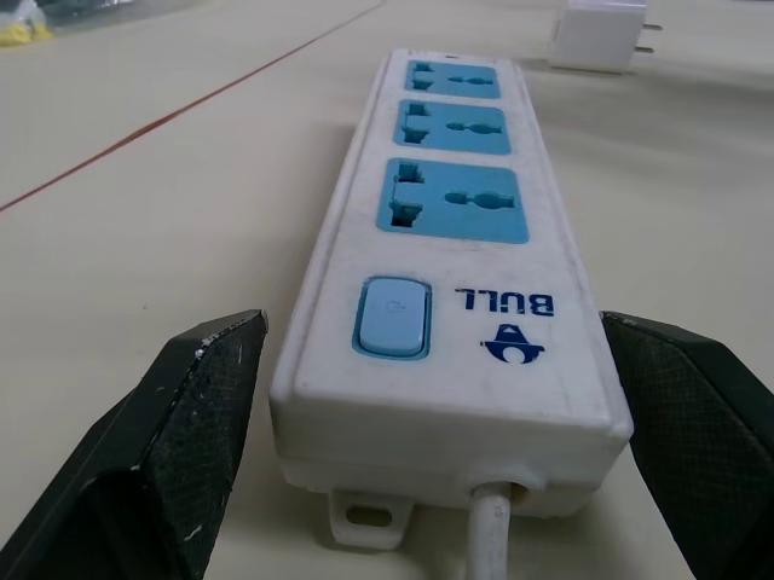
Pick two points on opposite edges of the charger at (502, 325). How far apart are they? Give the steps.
Physical size ≈ 5.7 cm
Edges: (309, 265), (612, 360)
Apparent size = √((612 - 309)² + (360 - 265)²) = 318 px
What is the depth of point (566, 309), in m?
0.085
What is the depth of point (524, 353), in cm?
7.8
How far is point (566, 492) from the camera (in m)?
0.079
